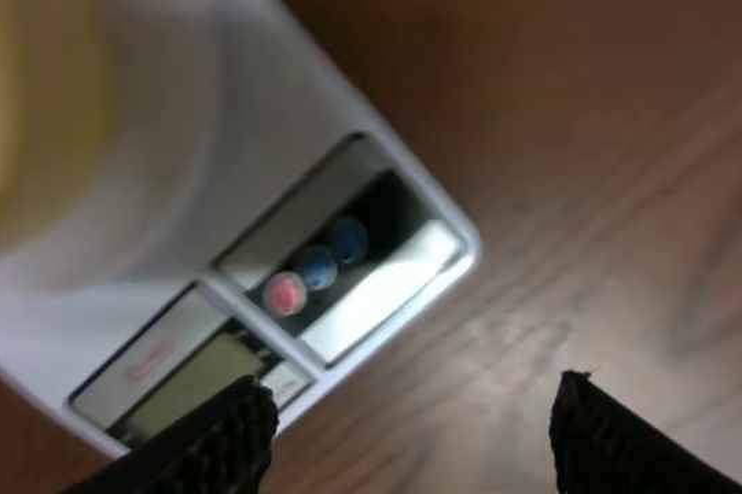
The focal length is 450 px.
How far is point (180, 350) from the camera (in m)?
0.153
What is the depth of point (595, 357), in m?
0.182
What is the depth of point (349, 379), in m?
0.179
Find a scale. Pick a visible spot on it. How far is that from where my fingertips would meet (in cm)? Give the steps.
Where the fingertips would meet: at (412, 405), depth ≈ 9.5 cm
Scale: at (308, 240), depth ≈ 14.7 cm
Forward = object depth − fingertip depth = 14.7 − 9.5 = 5.2 cm
Right of the fingertips ≈ -3.5 cm
Down from the fingertips ≈ -3.6 cm
Total distance = √(forward² + right² + down²) = √(5.2² + (-3.5)² + (-3.6)²) = 7.2 cm
